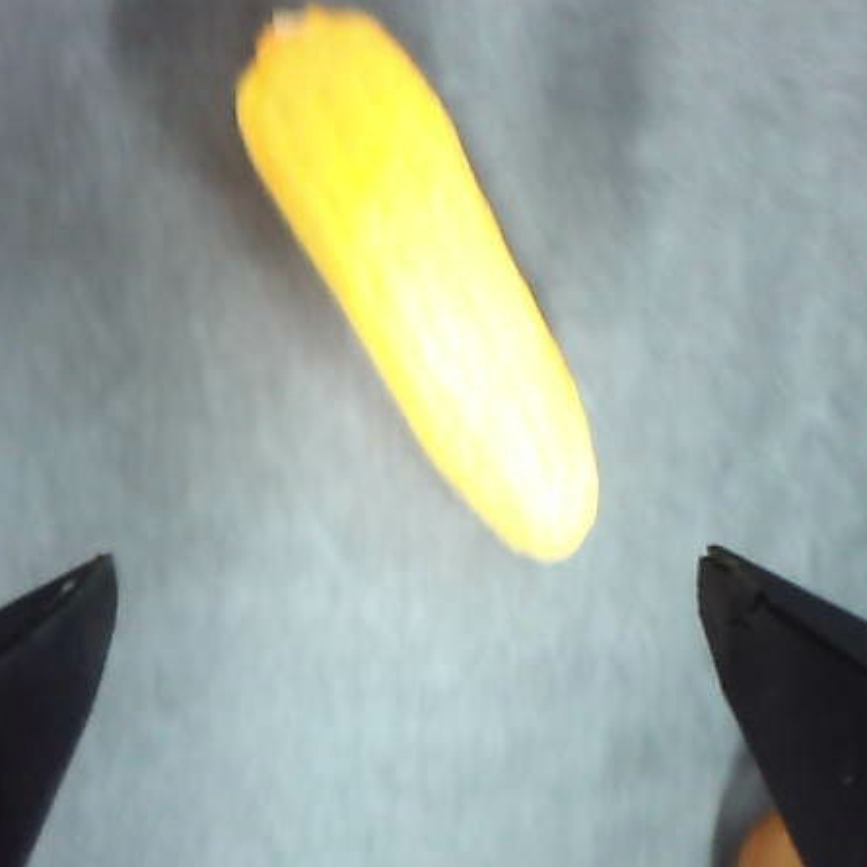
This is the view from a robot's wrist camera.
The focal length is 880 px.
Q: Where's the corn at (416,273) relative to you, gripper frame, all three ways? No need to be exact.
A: right: 0 inches, then up: 1 inch, then forward: 3 inches
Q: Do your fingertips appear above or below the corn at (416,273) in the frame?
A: below
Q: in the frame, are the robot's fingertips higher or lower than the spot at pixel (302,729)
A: higher
